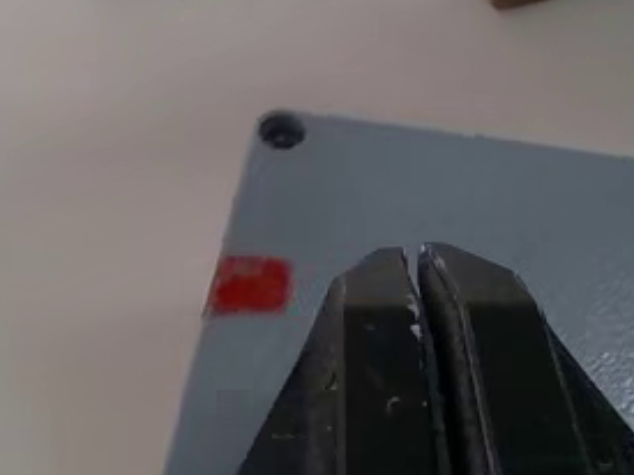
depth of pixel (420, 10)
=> approx. 0.233 m
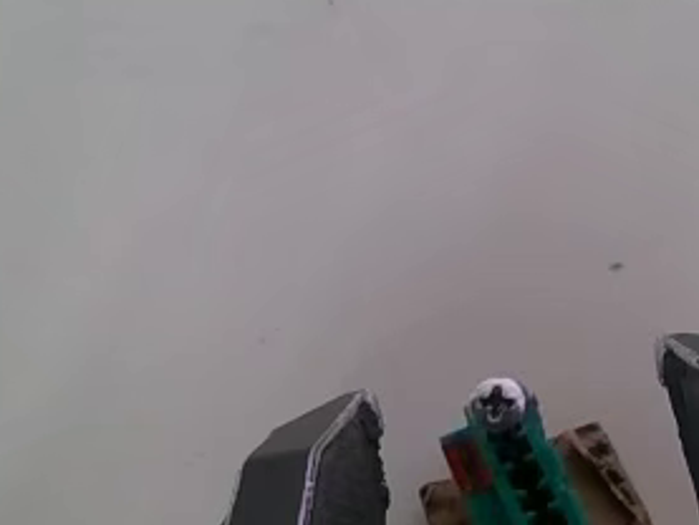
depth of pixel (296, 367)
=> approx. 0.136 m
